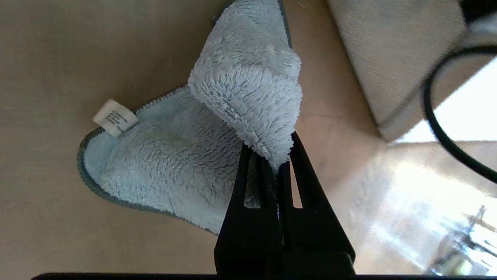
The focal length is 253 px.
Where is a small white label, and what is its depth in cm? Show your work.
Location: (115, 117)
Opposite edges: (106, 131), (125, 106)
Span in the image = sqrt((125 - 106)^2 + (131 - 106)^2) = 31 px
True span ≈ 2.2 cm
Distance = focal length * true span / span in the image = 253 * 2.2 / 31 = 18.0 cm
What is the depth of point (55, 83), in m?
0.170
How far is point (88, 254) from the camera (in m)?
0.230
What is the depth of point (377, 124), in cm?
40.9
